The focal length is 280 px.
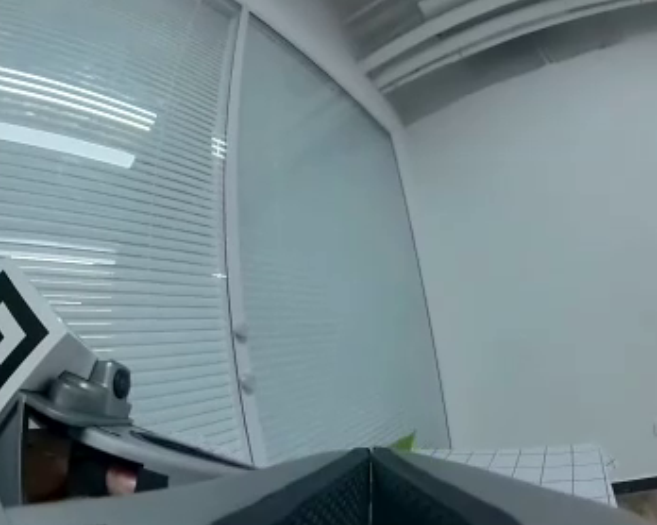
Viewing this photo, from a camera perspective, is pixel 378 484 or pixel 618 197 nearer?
pixel 378 484

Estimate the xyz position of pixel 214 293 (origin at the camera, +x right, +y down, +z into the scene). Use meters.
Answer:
(-0.244, 0.061, 0.595)

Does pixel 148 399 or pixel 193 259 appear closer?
pixel 148 399

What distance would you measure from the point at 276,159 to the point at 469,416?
4.798ft

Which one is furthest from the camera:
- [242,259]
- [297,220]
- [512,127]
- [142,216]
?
[512,127]

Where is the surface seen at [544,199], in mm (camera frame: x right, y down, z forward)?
(1143, -384, 1280)

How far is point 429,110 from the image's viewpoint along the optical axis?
183.5 cm

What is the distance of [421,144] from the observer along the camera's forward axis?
179.7 cm

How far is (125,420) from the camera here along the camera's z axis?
5.60 inches

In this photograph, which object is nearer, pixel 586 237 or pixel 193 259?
pixel 193 259

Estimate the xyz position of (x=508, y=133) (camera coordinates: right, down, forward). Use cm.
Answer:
(104.8, -82.3, 147.2)

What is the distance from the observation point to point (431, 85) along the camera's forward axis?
1.88 meters

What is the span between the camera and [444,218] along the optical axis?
1.58 m

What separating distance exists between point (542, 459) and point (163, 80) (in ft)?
4.34

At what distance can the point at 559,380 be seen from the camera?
103.7 centimetres

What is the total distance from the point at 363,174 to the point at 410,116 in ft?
3.19

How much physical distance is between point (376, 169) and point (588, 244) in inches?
45.93

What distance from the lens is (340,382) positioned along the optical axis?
787 mm

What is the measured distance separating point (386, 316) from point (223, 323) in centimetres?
68.1

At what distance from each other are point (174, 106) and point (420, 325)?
1255 millimetres

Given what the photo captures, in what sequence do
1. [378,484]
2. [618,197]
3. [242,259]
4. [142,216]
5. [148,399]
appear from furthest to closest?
[618,197]
[242,259]
[142,216]
[148,399]
[378,484]

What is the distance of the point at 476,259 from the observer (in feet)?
4.65

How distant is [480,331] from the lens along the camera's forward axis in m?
1.31
